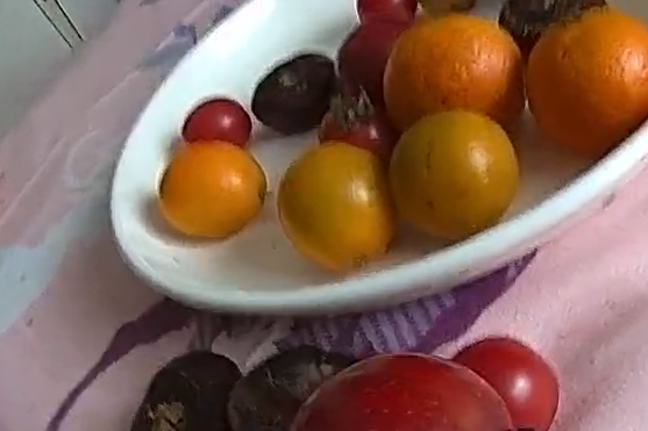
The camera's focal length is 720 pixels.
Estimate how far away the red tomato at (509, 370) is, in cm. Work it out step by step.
Real size ≈ 2.5 cm
Opposite edges: (482, 339), (553, 419)
Apparent size = √((553 − 482)² + (419 − 339)²) = 107 px
Distance = focal length × real size / apparent size = 720 × 2.5 / 107 = 16.8 cm
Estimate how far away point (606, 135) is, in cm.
19.6
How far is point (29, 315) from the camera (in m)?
0.309
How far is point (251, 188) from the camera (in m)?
0.257
